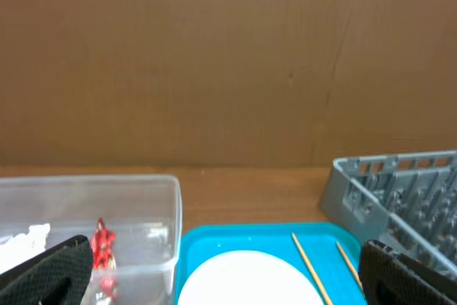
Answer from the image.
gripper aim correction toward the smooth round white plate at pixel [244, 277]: right 3cm, then down 27cm
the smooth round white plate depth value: 41cm
